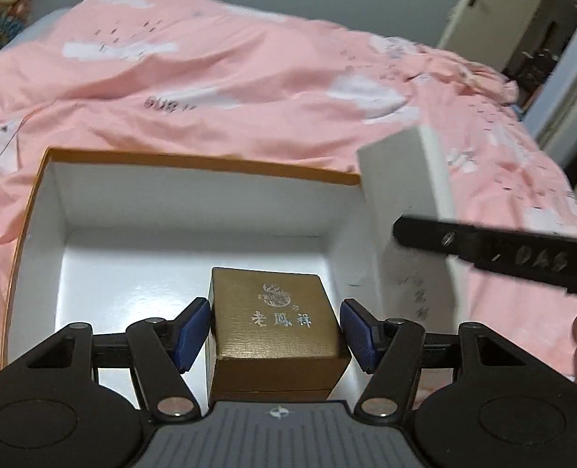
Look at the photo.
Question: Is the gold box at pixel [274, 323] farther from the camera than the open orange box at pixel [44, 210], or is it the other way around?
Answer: open orange box

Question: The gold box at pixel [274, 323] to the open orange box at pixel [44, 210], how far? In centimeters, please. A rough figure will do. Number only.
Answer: 22

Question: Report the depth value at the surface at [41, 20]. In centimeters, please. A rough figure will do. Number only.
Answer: 73

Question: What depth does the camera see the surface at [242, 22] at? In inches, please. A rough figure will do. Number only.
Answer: 23

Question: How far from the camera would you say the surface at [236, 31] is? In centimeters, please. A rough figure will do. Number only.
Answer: 56

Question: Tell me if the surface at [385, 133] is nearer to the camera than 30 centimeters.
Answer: no

